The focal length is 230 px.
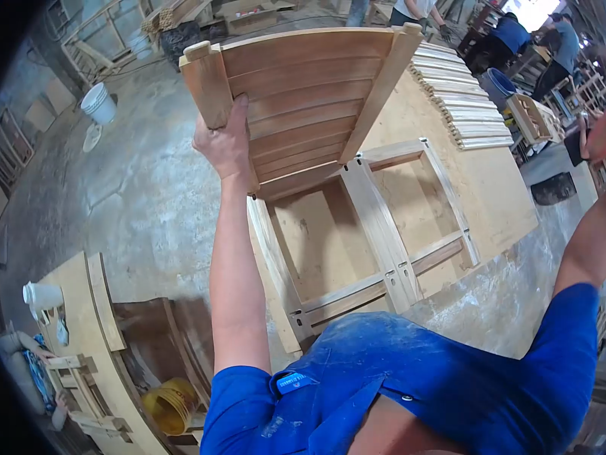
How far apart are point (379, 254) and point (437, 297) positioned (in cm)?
118.1

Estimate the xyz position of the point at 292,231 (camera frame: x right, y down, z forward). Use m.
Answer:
(-0.028, 0.010, 0.621)

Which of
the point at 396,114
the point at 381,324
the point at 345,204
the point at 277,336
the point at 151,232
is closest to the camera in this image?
the point at 381,324

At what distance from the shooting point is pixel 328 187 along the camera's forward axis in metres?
0.65

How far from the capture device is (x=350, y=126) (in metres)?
0.45

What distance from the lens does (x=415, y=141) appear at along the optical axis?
0.64 m

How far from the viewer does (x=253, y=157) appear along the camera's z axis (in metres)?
0.44

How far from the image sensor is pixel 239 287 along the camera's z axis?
322 mm

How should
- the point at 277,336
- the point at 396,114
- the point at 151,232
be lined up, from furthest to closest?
1. the point at 151,232
2. the point at 396,114
3. the point at 277,336

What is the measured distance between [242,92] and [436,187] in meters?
0.66

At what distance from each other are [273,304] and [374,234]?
1.045 ft

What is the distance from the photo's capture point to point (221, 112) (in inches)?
10.65

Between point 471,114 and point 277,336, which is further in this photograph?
point 471,114

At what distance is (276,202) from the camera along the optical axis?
2.057 feet

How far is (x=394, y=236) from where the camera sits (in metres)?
0.58

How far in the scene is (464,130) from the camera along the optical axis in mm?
685

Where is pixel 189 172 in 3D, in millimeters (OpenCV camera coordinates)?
(-845, -393, 1542)

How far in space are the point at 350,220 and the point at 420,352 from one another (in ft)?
1.40

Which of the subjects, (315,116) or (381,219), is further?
(381,219)

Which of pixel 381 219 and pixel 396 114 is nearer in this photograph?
pixel 381 219

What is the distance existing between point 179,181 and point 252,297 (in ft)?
4.90

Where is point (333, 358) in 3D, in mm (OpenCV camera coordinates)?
(40, 190, 299)

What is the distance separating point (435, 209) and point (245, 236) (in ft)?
1.94
